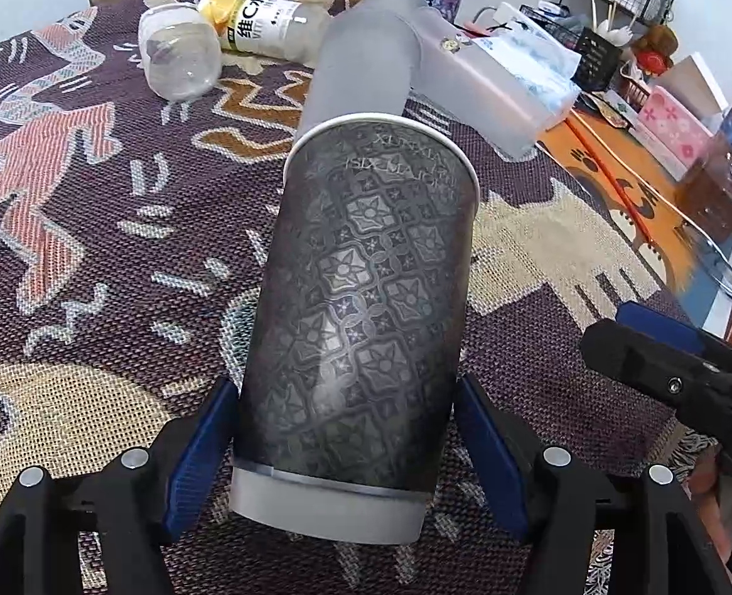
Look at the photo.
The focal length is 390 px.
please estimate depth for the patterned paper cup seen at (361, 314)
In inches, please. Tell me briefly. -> The distance from the camera to the patterned paper cup seen at (361, 314) is 4.0 inches.
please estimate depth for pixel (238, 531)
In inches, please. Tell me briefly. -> The distance from the camera to pixel (238, 531) is 4.7 inches.
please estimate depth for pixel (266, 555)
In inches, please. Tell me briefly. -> The distance from the camera to pixel (266, 555) is 4.6 inches.
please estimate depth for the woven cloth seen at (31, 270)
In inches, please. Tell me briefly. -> The distance from the camera to the woven cloth seen at (31, 270) is 5.7 inches.
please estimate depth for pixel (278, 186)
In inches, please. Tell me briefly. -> The distance from the camera to pixel (278, 186) is 8.7 inches.
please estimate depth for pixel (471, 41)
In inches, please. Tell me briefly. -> The distance from the camera to pixel (471, 41) is 11.1 inches.
